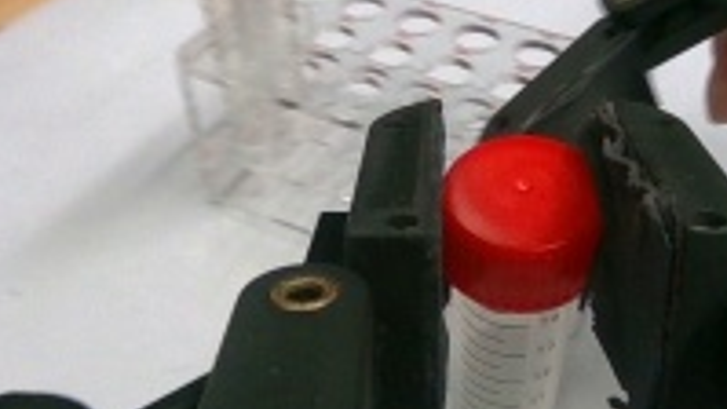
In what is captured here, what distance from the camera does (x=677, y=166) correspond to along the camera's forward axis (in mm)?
81

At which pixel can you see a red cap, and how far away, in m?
(520, 220), 0.088 m

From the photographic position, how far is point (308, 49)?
28.9 centimetres

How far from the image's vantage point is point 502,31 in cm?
29.0

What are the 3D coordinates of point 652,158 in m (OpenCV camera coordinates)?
(0.031, -0.005, 0.083)

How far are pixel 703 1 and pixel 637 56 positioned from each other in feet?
0.056

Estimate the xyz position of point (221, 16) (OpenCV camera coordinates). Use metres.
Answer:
(-0.048, -0.064, 0.271)

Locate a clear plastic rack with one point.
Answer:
(403, 52)

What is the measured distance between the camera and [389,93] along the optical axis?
0.272 m

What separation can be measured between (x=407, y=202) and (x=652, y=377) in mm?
30

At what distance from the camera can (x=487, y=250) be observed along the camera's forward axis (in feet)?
0.287

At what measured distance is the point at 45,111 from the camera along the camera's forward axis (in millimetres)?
381

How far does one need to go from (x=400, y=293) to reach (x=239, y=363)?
0.019 meters

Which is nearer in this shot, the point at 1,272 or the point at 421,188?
the point at 421,188

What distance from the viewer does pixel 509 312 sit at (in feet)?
0.300

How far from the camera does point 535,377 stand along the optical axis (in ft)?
0.337

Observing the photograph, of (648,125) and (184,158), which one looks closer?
(648,125)

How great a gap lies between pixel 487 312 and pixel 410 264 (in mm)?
21

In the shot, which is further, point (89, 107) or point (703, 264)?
point (89, 107)
